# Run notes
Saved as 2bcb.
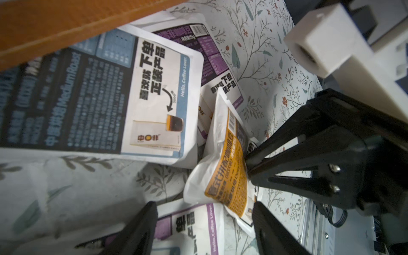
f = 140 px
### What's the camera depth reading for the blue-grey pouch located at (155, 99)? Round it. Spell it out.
ten centimetres

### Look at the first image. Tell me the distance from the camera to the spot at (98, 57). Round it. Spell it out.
nine centimetres

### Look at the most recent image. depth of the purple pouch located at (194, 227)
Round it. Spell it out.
twelve centimetres

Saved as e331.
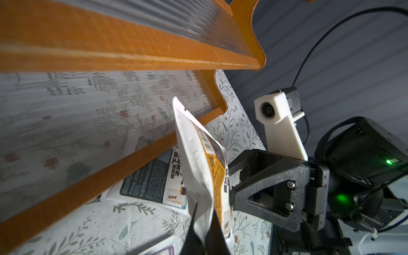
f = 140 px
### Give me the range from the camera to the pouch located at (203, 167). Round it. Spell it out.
eight centimetres

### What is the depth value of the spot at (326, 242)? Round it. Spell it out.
thirty-one centimetres

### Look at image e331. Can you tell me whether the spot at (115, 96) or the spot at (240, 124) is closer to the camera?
the spot at (115, 96)

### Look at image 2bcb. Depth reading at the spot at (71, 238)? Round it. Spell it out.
eight centimetres

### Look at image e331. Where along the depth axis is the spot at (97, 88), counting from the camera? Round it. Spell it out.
twenty centimetres

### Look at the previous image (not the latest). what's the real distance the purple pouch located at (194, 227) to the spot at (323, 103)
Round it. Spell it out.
fifteen centimetres

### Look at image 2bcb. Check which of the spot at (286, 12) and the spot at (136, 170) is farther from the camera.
the spot at (286, 12)

